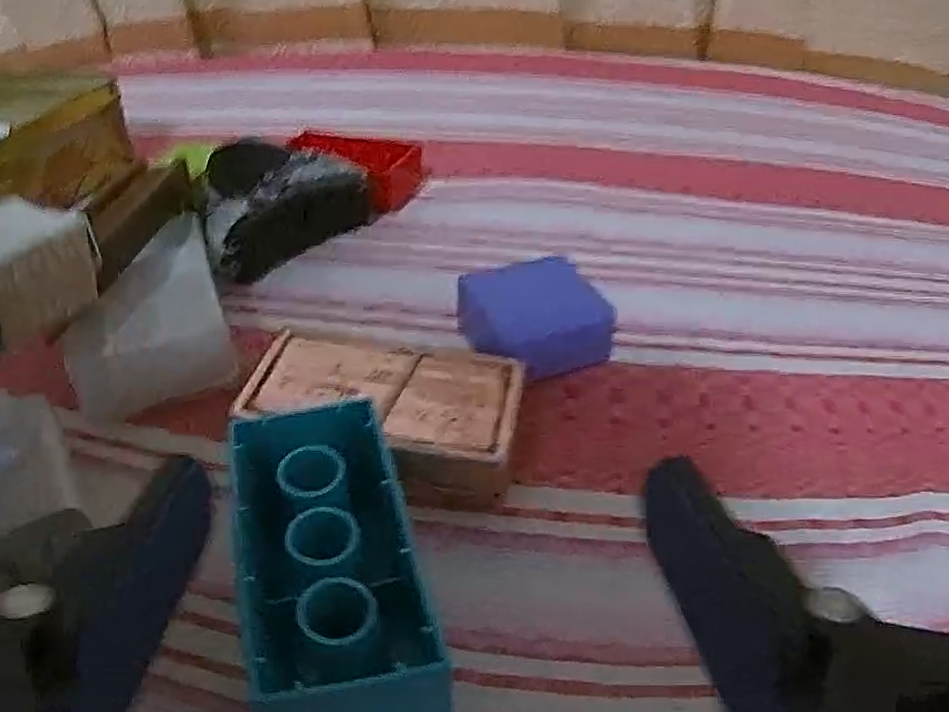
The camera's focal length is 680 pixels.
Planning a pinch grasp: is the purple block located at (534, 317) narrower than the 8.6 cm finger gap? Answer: Yes.
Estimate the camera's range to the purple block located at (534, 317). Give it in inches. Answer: The purple block located at (534, 317) sits about 7.9 in away.
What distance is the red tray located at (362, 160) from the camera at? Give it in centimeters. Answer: 29.9 cm, roughly.
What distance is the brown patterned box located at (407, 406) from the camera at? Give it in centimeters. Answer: Maybe 17.4 cm.
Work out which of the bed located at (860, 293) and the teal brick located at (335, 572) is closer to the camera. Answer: Looks like the teal brick.
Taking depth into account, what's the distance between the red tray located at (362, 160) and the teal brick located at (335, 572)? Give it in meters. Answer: 0.216 m
